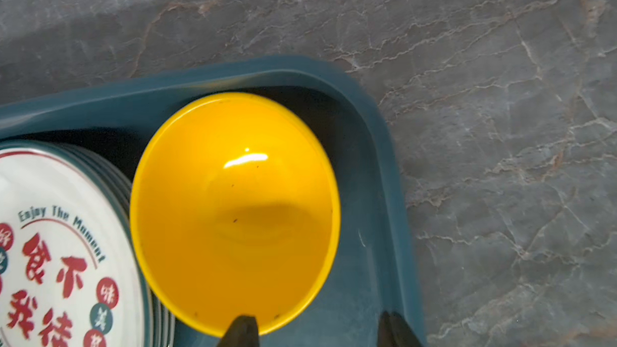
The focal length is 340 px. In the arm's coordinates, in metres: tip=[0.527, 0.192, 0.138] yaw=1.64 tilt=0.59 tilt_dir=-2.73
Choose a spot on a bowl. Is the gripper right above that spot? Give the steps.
Bowl: at (234, 192)
Going straight down, the gripper lands at: (355, 240)
Error right in the picture ~ -0.066 m
Error up in the picture ~ 0.029 m
Picture right, in the arm's axes = (cos(yaw), sin(yaw)) = (cos(1.64), sin(1.64)) = (-0.069, 0.998)
Picture up, in the arm's axes = (-sin(yaw), cos(yaw)) = (-0.998, -0.069)
Move = error right * picture right + error up * picture up = -0.066 * (-0.069, 0.998) + 0.029 * (-0.998, -0.069) = (-0.024, -0.068) m
New position = tip + move = (0.527, 0.192) + (-0.024, -0.068) = (0.503, 0.124) m
Length of the move = sqrt((-0.024)**2 + (-0.068)**2) = 0.072 m
Lined up (within 0.02 m)? 0.072 >= 0.02, so no
